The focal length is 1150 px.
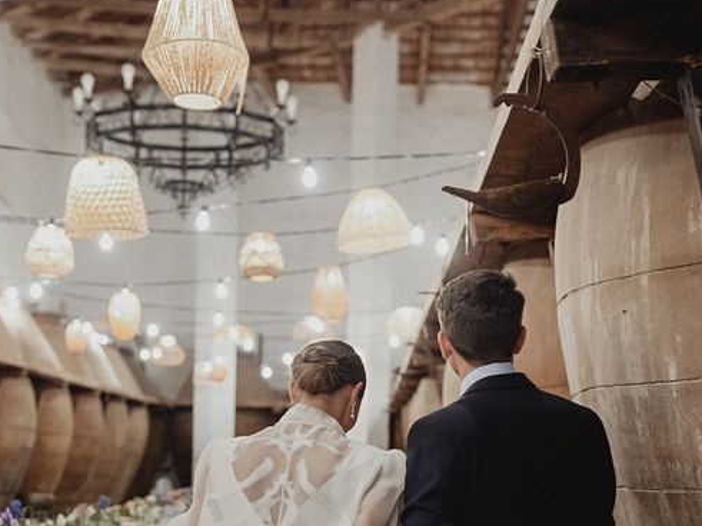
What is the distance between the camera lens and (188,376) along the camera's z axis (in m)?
17.9

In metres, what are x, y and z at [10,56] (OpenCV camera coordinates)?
(-4.42, -2.69, 14.89)

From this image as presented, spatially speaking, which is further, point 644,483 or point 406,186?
point 406,186

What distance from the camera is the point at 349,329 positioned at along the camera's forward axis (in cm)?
1307

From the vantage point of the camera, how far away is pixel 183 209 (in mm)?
13713

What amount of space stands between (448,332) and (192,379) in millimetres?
15657

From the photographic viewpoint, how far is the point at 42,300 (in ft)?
53.9

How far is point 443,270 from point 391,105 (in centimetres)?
881

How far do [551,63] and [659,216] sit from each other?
43cm

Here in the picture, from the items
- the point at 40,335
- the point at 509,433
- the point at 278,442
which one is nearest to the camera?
the point at 509,433

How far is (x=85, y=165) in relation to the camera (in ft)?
21.0

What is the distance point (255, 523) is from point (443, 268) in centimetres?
305

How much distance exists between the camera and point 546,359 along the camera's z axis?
13.0 feet

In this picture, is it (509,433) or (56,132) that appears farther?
(56,132)

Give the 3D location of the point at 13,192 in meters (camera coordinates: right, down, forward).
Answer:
(-4.36, -0.92, 14.76)

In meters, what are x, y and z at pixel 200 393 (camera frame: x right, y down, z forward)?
(-2.13, 1.86, 16.21)

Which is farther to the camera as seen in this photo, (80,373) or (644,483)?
(80,373)

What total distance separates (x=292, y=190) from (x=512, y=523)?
1530cm

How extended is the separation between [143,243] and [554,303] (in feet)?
47.5

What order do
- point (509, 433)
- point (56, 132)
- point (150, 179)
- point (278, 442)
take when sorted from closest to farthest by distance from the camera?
point (509, 433)
point (278, 442)
point (150, 179)
point (56, 132)

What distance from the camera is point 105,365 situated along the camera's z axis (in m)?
14.8

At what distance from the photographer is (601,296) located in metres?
2.66

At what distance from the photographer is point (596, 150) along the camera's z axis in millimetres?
2836
